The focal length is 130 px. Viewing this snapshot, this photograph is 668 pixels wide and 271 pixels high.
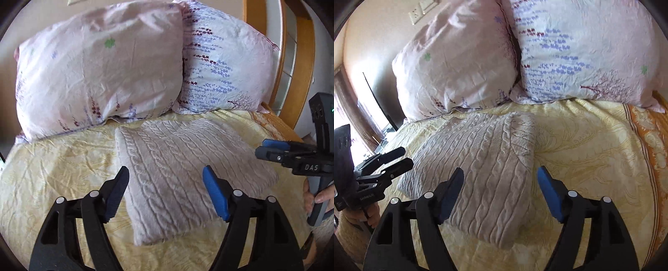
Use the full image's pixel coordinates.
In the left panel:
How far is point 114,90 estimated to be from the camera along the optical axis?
0.250 metres

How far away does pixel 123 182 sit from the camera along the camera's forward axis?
0.096 m

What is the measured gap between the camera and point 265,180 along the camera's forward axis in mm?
152

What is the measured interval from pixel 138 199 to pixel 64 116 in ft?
0.857

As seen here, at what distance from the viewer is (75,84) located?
201mm

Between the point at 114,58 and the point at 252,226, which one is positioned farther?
the point at 114,58

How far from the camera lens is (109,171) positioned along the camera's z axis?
0.206m

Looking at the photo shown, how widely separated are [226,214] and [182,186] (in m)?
0.077

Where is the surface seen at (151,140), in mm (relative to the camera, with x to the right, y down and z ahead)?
(-25, 6, 212)

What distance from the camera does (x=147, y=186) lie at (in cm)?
13.4

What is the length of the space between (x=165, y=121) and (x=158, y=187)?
0.181 meters

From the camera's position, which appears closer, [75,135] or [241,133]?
[75,135]

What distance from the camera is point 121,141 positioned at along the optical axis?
0.702 ft

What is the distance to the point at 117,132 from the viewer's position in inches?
9.92

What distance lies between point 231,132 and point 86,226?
0.268 metres

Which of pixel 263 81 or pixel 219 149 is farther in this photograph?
pixel 263 81

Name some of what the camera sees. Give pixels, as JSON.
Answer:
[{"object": "yellow patterned bedsheet", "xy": [54, 166]}, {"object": "folded grey cable-knit garment", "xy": [184, 175]}]

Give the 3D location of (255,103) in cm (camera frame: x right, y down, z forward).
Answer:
(34.9, -12.6, 39.9)
